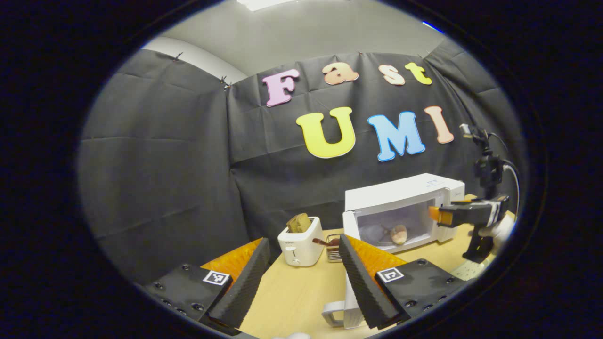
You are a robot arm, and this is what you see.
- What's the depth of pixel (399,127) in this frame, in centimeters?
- 75.4 cm
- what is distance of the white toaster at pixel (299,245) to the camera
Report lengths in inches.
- 18.2 in
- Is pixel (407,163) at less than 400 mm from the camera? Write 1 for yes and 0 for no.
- 0
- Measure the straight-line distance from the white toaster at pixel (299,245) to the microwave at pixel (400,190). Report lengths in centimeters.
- 41.8 cm
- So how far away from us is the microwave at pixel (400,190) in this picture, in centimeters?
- 45.3 cm
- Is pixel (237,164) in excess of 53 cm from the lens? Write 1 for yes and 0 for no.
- 1
